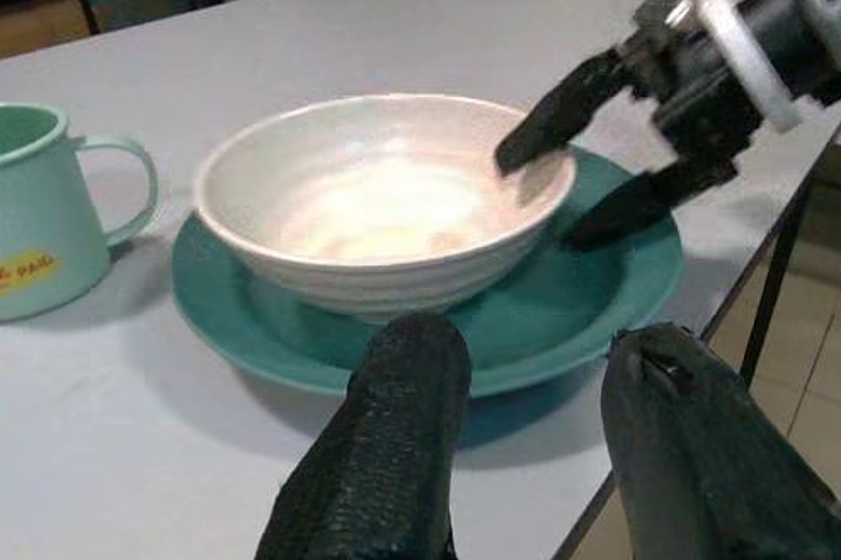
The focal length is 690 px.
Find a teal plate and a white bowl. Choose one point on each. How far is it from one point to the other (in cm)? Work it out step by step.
Teal plate: pixel (552, 317), depth ≈ 30.5 cm
White bowl: pixel (371, 203), depth ≈ 35.0 cm
Offset in the image plane ≈ 10.3 cm
Depth offset = 35.0 − 30.5 = 4.5 cm
Straight-line distance = √(offset in the image plane² + depth offset²) = √(10.3² + 4.5²) = 11.2 cm
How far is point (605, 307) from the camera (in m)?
0.30
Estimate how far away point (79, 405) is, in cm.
27.9
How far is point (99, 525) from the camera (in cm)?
23.6
